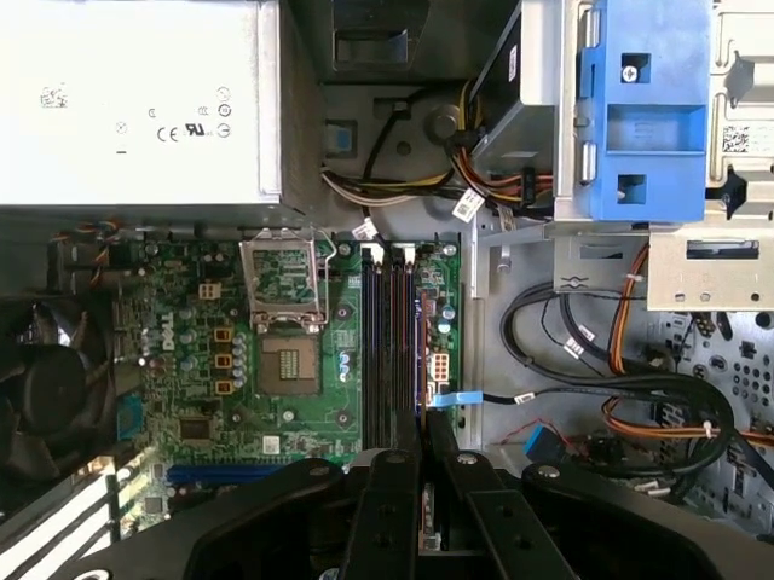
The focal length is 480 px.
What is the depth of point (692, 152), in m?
0.172
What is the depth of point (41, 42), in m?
0.178
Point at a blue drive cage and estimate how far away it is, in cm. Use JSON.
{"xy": [646, 69], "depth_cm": 17.3}
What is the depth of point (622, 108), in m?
0.173
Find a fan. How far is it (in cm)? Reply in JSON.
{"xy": [57, 393], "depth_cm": 23.5}
